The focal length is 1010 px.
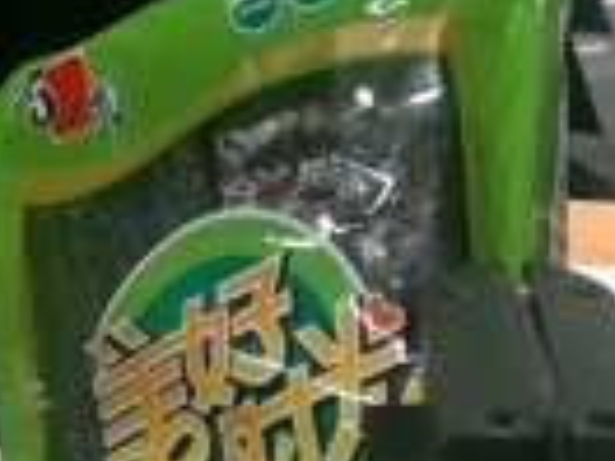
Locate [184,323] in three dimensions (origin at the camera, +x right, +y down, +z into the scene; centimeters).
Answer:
(-1.8, 1.4, 15.6)

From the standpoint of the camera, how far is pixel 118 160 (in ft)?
0.550

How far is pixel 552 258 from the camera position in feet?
0.409

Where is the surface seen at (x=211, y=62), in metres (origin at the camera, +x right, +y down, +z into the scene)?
(-0.014, -0.025, 0.156)

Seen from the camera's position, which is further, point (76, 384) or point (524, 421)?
point (76, 384)

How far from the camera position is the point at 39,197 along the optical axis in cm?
17.6

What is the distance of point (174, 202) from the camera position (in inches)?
6.32

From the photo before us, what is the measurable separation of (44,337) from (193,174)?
0.134 feet

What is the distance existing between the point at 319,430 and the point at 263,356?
0.051ft

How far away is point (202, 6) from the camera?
15.7cm

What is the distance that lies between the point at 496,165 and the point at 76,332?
8.0cm

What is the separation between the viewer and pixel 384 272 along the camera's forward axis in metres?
0.131

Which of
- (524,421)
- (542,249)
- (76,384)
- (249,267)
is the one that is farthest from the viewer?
(76,384)

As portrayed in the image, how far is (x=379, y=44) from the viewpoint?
0.136 metres

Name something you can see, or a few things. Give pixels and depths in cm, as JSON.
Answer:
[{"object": "packet", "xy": [235, 365], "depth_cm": 14.7}]

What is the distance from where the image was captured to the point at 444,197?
0.420ft

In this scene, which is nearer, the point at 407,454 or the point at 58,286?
the point at 407,454
